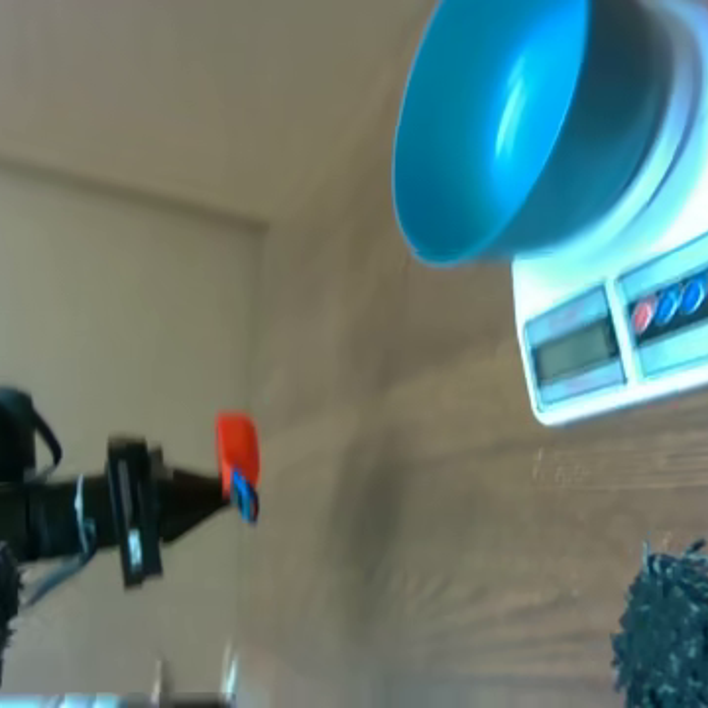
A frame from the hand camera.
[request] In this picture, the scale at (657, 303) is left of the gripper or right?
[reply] Hmm, right.
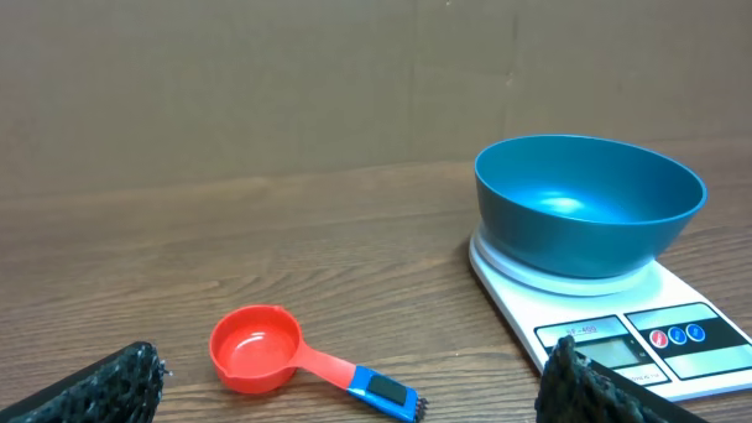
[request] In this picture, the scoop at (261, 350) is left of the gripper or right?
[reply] Hmm, left.
